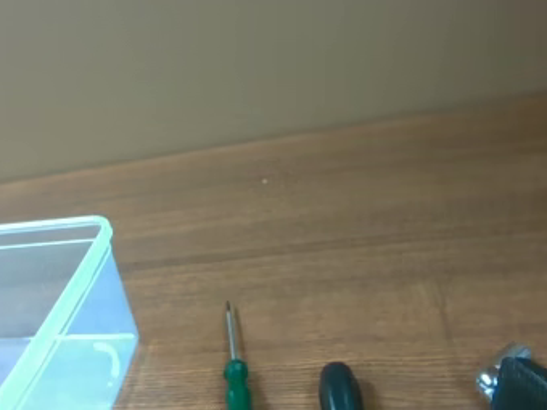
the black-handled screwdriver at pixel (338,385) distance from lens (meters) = 0.29
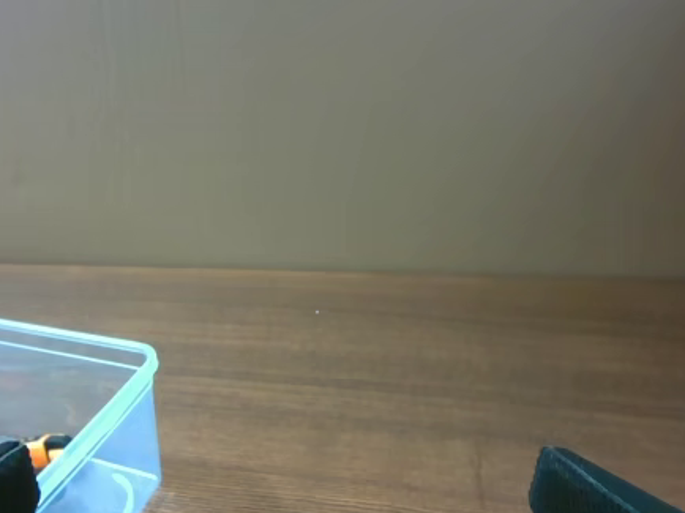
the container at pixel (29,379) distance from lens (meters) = 0.38
